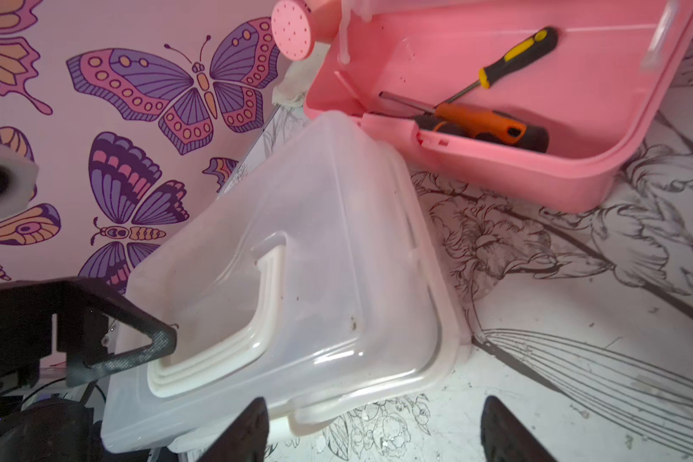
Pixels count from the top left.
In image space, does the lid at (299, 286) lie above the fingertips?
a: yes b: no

a: yes

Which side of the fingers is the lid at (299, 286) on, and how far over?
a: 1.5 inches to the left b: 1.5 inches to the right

a: 1.5 inches to the left

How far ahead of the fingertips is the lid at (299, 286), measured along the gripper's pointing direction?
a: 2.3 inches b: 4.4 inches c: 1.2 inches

a: 2.3 inches

